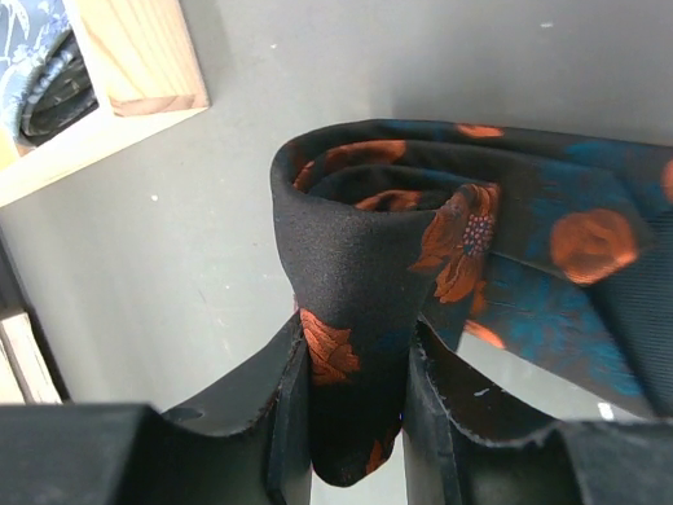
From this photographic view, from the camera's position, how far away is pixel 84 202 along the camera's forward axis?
356 millimetres

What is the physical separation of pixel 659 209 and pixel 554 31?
0.056m

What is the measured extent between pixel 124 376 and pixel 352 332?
0.360m

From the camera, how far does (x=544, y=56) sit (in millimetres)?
141

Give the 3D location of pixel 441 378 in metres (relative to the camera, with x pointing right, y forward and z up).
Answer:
(0.019, 0.090, -0.023)

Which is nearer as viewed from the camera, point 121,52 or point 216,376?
point 121,52

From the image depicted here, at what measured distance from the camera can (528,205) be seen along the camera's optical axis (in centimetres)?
14.8

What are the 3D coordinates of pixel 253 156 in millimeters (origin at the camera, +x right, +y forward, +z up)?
(-38, 232, 44)

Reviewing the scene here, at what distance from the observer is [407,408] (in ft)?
0.370

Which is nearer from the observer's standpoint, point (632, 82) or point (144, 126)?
point (632, 82)

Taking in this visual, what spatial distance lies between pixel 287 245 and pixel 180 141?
176 mm

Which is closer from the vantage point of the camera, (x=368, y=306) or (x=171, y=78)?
(x=368, y=306)

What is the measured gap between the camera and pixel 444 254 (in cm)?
10.7

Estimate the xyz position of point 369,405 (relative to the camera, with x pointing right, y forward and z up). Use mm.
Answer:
(7, 113, -34)

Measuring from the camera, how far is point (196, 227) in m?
0.278

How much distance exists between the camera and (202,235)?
10.91 inches

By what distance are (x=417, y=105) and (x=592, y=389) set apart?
0.108m

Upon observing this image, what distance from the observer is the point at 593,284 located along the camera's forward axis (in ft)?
0.478

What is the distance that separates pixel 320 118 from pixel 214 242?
0.105m

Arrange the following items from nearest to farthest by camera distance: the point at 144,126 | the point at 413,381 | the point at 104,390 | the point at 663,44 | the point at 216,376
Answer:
the point at 413,381
the point at 663,44
the point at 144,126
the point at 216,376
the point at 104,390

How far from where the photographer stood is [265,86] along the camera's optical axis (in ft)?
0.700

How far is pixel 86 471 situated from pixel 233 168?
0.220 meters

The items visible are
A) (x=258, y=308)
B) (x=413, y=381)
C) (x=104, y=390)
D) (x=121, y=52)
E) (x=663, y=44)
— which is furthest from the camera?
(x=104, y=390)
